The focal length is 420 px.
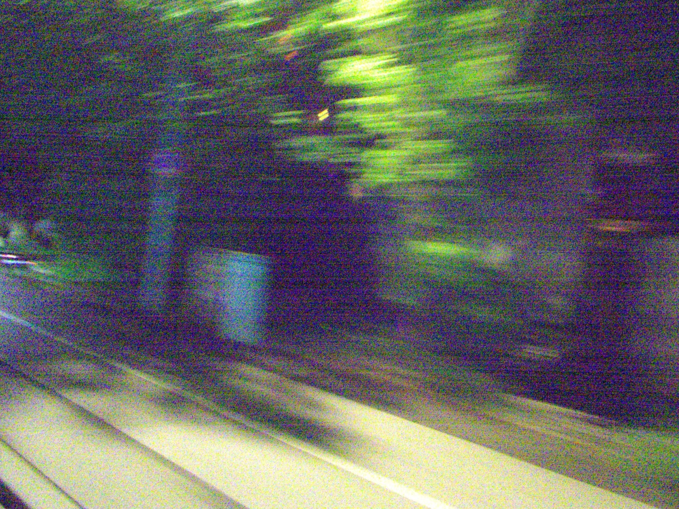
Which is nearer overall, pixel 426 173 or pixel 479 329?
pixel 479 329

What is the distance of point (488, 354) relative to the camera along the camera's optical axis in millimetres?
5146

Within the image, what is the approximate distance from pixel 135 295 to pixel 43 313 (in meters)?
2.00

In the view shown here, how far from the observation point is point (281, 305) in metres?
9.47

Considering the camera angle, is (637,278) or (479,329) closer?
(479,329)

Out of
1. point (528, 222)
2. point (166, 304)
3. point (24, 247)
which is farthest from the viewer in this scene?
point (24, 247)

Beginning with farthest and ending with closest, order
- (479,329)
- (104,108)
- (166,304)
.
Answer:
(166,304) > (104,108) > (479,329)

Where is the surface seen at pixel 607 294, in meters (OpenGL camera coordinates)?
(4.35, -0.62, -6.58)

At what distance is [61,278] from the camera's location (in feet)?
31.2

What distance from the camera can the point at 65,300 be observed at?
737cm

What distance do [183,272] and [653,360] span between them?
7369 mm

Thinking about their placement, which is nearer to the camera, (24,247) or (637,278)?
(637,278)

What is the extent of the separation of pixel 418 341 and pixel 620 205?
13.0 m

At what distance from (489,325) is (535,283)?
956 centimetres

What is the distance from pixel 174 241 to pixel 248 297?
284 centimetres

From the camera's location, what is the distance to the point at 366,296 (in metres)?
14.3

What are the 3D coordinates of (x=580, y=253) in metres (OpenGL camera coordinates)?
(7.62, 0.02, -12.86)

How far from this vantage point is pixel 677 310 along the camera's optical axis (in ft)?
14.0

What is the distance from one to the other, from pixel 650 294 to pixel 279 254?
1227 cm

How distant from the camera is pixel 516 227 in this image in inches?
545

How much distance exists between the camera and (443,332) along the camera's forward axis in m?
5.35

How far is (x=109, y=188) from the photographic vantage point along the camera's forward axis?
23.8ft

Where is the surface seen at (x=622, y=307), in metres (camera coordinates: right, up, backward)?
(4.49, -0.81, -6.40)
